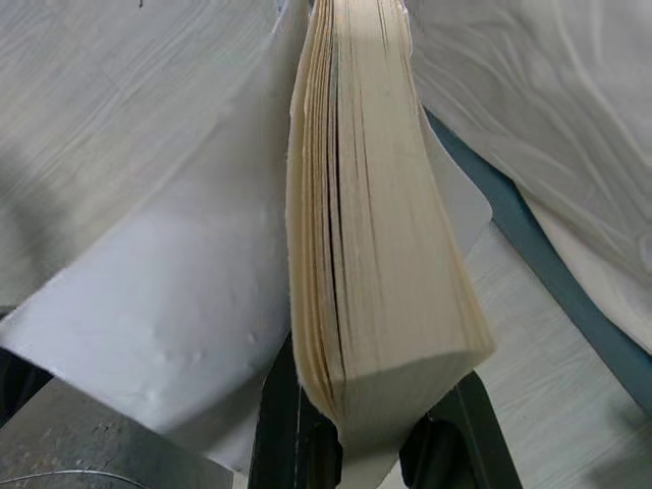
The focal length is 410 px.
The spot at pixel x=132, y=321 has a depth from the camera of 7.2 centimeters.
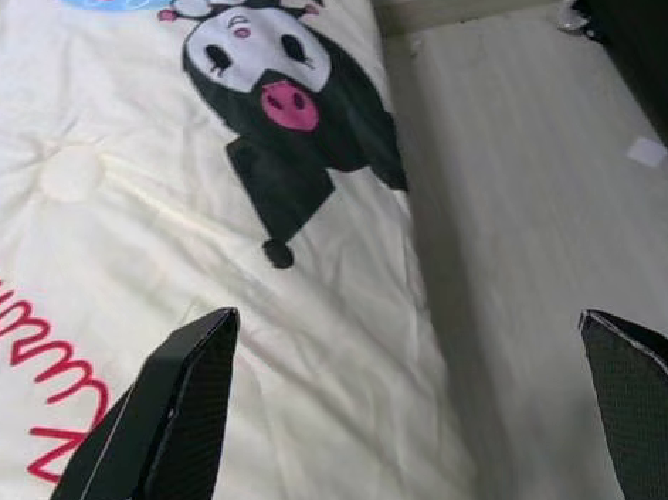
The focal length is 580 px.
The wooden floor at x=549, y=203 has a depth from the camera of 86.6 centimeters.
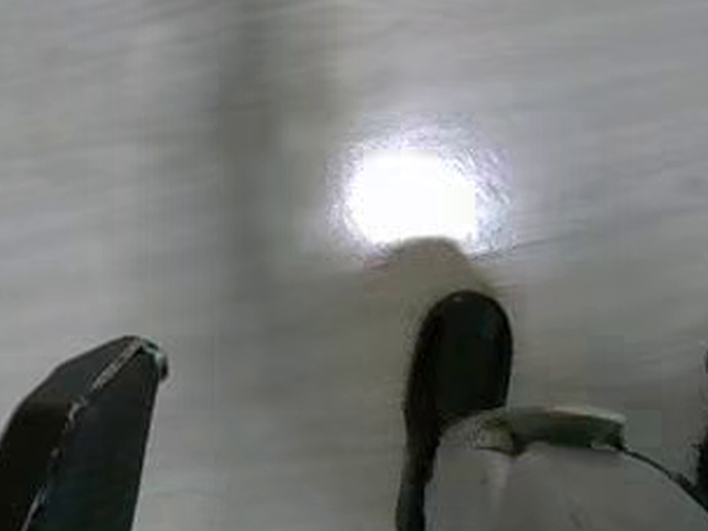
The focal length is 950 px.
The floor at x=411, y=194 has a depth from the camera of 64.1 centimeters.
